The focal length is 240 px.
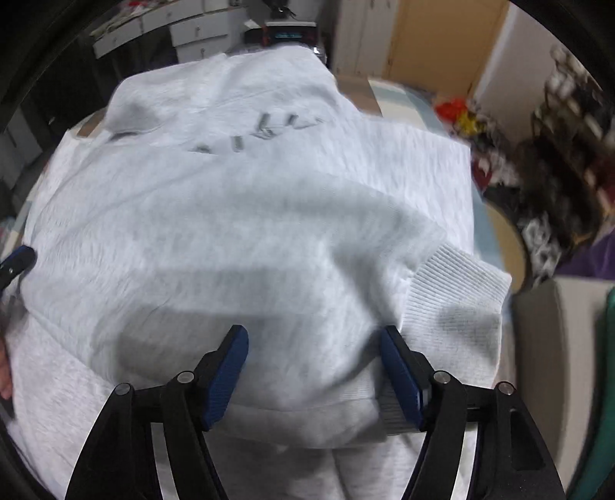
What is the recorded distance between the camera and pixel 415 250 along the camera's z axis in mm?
112

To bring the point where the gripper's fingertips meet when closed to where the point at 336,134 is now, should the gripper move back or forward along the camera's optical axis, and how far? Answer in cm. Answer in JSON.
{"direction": "forward", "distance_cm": 2.9}

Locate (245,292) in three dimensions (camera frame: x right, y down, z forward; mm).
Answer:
(-35, 14, 118)

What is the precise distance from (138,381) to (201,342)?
51 millimetres

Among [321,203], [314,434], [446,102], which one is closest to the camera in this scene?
[314,434]

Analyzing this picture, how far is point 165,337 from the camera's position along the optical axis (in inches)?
4.23

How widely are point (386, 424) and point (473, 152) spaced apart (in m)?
1.089

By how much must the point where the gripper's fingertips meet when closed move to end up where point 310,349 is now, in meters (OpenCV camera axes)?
(-0.003, 0.001, -0.025)

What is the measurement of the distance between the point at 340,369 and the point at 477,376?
8.1 cm

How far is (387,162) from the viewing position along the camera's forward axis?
15.7 cm

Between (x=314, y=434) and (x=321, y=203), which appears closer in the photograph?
(x=314, y=434)

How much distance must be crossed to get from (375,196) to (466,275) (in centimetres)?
6.7

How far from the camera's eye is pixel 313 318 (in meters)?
0.109

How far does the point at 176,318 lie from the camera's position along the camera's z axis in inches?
4.45

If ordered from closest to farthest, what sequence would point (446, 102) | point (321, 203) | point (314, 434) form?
point (314, 434), point (321, 203), point (446, 102)

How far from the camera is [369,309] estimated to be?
112 millimetres

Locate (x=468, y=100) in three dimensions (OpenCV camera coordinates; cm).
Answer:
(102.7, -110.3, 104.0)

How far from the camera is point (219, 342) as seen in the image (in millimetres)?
108

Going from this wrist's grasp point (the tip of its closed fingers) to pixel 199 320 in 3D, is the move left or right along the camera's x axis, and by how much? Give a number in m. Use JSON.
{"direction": "left", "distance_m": 0.062}

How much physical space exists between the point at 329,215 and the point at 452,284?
78 millimetres

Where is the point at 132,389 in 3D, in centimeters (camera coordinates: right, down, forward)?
(-6.8, 4.6, 6.0)

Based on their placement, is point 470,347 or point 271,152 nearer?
point 470,347

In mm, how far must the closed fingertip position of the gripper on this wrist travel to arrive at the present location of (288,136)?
133

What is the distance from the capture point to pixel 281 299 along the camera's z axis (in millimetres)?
115

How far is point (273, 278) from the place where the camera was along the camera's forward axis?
11.9 cm

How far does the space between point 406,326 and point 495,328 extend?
0.189 feet

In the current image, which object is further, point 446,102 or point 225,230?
point 446,102
